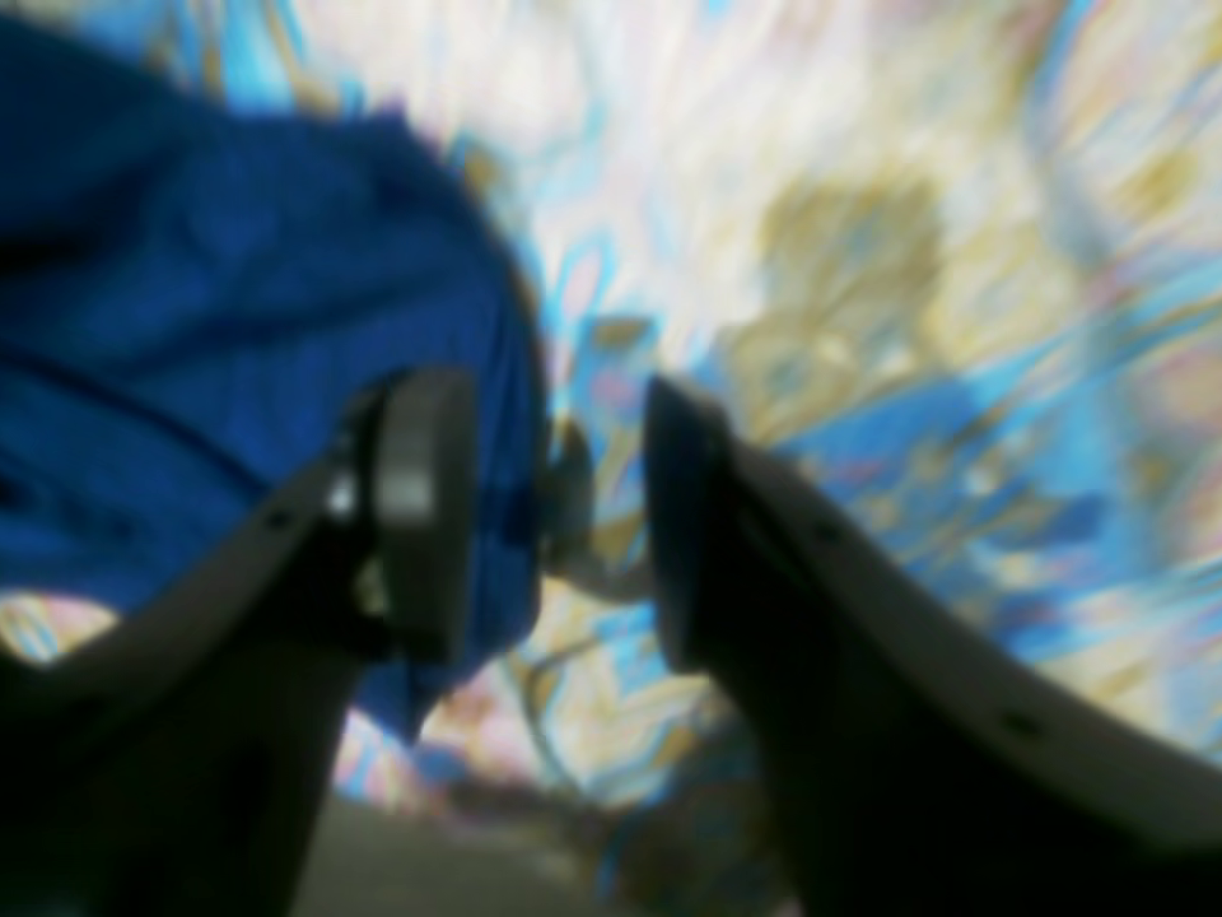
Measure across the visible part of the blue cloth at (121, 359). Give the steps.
Physical span ~ 14.5 cm
Edges: (60, 591), (191, 101)
Span in pixels = sqrt((191 - 60)**2 + (591 - 101)**2) = 507 px
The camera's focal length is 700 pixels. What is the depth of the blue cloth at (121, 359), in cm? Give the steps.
Distance from the camera = focal length * physical span / span in pixels = 700 * 14.5 / 507 = 20.0 cm
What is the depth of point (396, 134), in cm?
18.8
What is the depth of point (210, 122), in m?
0.183
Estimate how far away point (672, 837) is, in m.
0.222
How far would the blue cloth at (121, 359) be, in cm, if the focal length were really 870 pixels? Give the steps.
Distance from the camera = focal length * physical span / span in pixels = 870 * 14.5 / 507 = 24.9 cm
